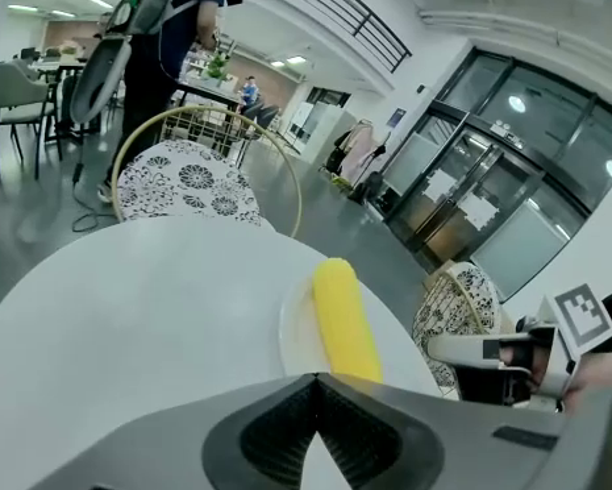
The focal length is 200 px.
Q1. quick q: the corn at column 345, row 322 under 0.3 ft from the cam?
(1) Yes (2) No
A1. 2

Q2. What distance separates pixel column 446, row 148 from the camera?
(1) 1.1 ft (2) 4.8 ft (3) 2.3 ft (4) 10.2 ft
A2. 4

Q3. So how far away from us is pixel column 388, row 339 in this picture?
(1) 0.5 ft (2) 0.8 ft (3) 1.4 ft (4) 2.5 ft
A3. 2

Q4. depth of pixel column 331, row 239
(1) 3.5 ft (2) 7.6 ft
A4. 2

